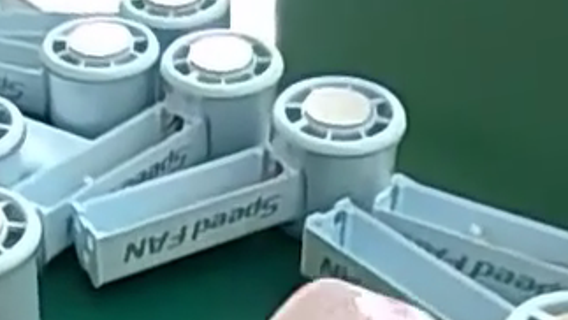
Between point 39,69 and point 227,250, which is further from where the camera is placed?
point 39,69

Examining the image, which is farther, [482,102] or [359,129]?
[482,102]

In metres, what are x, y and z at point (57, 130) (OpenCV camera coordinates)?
(-0.109, -0.014, 0.534)

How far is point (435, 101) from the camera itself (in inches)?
46.49

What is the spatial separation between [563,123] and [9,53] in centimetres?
70.2

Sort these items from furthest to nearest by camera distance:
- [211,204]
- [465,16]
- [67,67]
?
[465,16]
[67,67]
[211,204]

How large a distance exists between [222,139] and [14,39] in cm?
13.0

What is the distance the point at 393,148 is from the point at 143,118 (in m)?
0.119

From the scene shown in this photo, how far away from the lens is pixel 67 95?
1.752ft

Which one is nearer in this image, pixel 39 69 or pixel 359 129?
pixel 359 129

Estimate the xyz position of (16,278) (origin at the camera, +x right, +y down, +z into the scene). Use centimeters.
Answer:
(-10.1, 4.5, 41.7)

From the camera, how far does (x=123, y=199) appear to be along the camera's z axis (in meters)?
0.476

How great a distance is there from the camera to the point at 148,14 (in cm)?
56.5

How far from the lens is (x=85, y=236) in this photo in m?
0.464

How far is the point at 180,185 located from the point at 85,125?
0.079 m

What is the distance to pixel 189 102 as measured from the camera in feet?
1.703

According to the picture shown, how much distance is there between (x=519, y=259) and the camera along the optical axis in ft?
1.502

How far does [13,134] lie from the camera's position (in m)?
0.475

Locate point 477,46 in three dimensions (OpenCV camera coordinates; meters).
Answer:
(0.180, -0.106, 1.086)

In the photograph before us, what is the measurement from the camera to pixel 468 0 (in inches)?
40.63

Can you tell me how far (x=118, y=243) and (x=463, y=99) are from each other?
0.743m

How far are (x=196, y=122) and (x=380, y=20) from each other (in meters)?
0.618

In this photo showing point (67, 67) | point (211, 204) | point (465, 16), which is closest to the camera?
point (211, 204)
